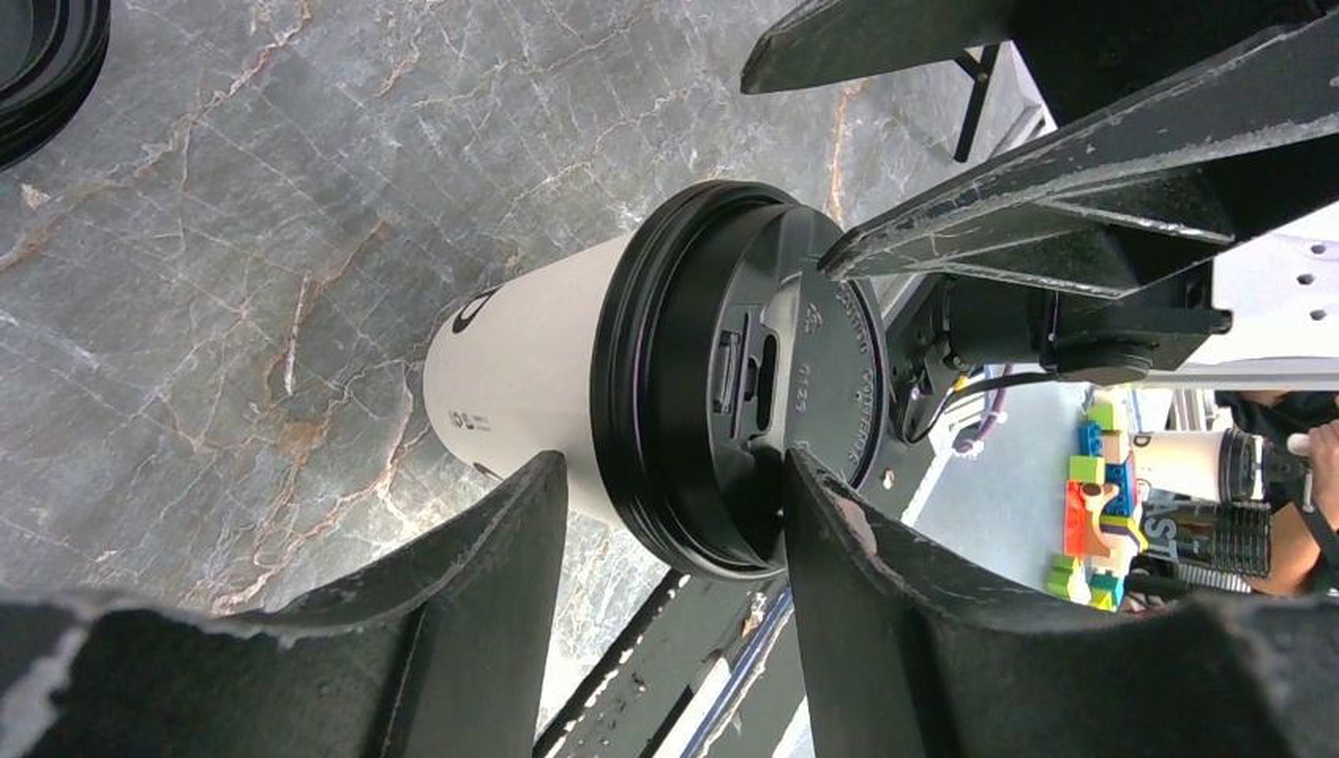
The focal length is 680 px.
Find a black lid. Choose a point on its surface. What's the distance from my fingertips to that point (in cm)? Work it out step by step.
Where the fingertips would meet: at (671, 466), depth ≈ 14.9 cm
Black lid: at (736, 370), depth ≈ 12.7 cm
Forward = object depth - fingertip depth = 12.7 - 14.9 = -2.2 cm
Right of the fingertips ≈ 1.2 cm
Down from the fingertips ≈ -2.1 cm
Total distance = √(forward² + right² + down²) = √((-2.2)² + 1.2² + (-2.1)²) = 3.3 cm
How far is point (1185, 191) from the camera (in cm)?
13.4
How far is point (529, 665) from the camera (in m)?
0.110
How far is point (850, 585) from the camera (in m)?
0.088
